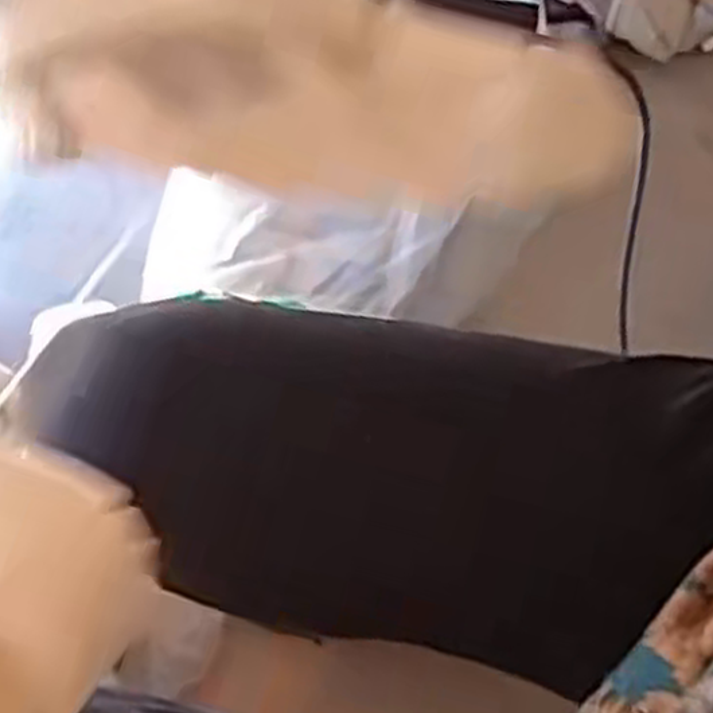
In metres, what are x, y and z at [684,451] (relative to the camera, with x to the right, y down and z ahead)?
(0.127, 0.037, 0.414)

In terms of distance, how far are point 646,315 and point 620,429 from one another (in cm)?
57.4

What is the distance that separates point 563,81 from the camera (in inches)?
12.42

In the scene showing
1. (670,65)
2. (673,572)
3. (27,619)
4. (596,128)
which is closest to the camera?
(27,619)

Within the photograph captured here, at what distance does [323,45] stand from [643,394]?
204 millimetres

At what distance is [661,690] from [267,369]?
0.19m

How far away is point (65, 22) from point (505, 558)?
9.91 inches

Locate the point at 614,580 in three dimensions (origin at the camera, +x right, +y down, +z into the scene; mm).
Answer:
(100, 86, 417)

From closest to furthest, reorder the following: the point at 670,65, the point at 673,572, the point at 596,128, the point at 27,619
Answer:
1. the point at 27,619
2. the point at 596,128
3. the point at 673,572
4. the point at 670,65

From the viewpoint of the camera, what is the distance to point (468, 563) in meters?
0.43

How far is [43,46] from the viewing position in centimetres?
31.5

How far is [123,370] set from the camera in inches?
16.39

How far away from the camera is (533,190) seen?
0.32m

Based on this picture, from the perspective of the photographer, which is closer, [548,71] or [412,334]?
[548,71]

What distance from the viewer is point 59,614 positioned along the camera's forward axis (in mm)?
261

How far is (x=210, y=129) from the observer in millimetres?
313

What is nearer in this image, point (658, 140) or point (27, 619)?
point (27, 619)

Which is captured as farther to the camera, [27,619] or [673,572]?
[673,572]

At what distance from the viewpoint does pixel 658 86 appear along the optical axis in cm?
91.5

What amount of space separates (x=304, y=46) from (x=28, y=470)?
14.1cm

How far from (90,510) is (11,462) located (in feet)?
0.07

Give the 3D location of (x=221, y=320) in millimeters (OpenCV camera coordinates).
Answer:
(-53, -15, 433)

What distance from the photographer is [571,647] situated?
44.3cm
